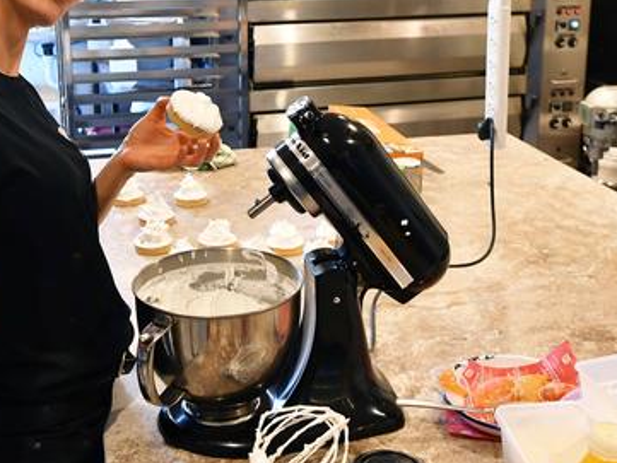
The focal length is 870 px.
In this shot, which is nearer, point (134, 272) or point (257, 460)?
point (257, 460)

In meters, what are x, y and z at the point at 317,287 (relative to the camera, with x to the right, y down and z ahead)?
(0.01, 0.08, 1.21)

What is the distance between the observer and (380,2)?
12.8 ft

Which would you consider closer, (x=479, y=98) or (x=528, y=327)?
(x=528, y=327)

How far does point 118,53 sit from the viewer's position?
11.4ft

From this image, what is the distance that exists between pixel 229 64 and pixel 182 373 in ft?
9.09

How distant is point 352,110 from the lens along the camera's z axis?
2629mm

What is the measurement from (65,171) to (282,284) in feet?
1.16

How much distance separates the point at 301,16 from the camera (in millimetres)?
3808

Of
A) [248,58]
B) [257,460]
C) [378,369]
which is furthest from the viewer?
[248,58]

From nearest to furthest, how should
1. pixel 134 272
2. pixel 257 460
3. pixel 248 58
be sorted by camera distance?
1. pixel 257 460
2. pixel 134 272
3. pixel 248 58

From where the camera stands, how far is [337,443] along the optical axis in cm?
116

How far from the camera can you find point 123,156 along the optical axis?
1.37m

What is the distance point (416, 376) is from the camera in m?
1.41

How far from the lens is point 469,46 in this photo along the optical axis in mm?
4093

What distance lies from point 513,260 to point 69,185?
109cm

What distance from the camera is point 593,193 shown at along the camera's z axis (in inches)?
92.4

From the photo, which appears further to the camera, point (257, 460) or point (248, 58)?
point (248, 58)

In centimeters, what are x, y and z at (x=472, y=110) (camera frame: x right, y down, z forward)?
(79, -59, 419)

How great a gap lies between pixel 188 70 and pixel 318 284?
2611mm

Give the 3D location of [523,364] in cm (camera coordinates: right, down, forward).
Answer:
(32, 20, 135)

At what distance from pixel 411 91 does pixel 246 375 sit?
3096 millimetres

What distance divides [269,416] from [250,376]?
0.20 ft
